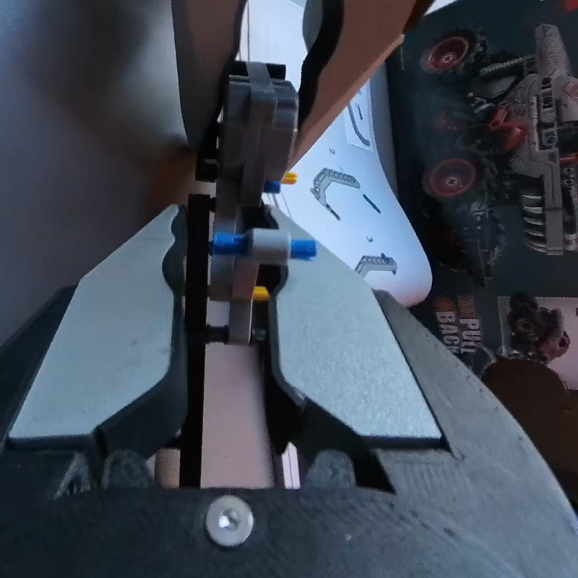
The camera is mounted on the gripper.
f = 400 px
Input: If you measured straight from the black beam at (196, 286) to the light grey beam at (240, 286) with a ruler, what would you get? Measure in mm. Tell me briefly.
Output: Around 19 millimeters, point to point.
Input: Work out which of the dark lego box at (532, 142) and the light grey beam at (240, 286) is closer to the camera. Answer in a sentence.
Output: The light grey beam is nearer.
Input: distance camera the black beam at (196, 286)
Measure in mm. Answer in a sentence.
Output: I'd say 136 millimeters.
